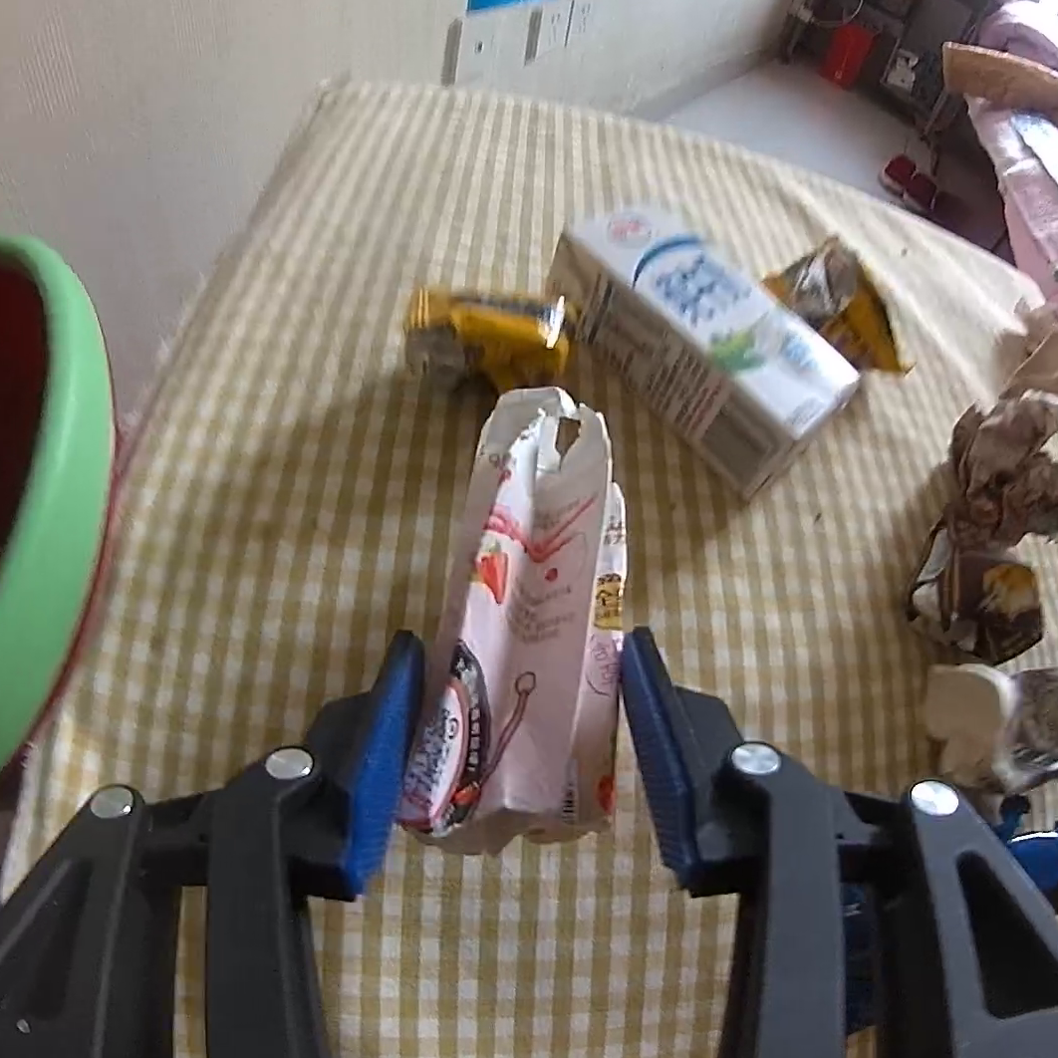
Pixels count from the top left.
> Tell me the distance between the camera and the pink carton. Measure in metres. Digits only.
0.118
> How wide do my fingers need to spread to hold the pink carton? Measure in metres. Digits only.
0.035
